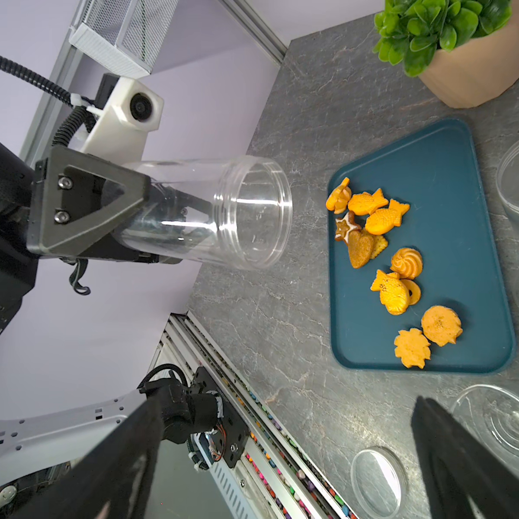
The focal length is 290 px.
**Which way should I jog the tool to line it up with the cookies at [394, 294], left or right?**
Right

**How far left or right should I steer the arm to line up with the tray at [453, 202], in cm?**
Right by 21.1 cm

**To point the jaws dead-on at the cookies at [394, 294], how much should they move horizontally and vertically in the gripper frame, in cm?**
Right by 13.4 cm and down by 12.1 cm

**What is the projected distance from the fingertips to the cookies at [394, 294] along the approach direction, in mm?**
About 245 mm

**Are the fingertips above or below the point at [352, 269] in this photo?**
Below

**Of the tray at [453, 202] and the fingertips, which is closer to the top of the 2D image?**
The tray at [453, 202]

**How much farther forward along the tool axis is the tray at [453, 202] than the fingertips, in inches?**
About 11.9 in

